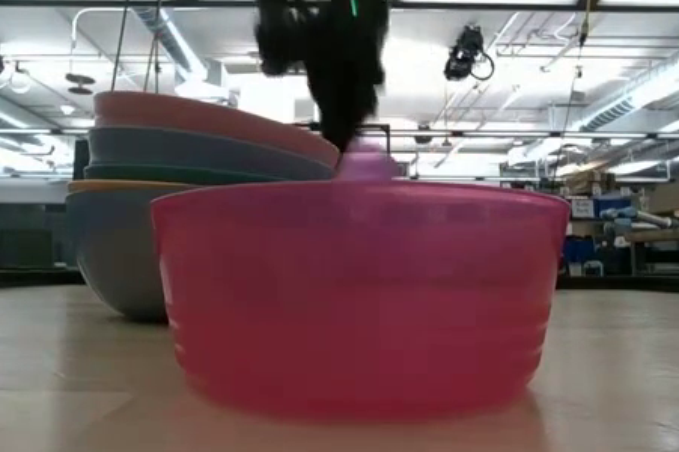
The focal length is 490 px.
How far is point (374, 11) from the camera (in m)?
0.413
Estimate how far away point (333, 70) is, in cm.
39.8
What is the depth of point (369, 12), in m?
0.413
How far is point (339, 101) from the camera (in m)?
0.419
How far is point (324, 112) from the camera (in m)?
0.415
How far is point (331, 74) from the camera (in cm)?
40.1
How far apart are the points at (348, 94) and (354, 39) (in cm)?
7.1
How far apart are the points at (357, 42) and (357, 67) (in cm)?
5.9
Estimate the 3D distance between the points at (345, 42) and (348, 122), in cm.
8.5
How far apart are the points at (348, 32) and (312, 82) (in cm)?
6.7
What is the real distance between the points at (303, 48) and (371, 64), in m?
0.051
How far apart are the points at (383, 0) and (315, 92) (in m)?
0.100
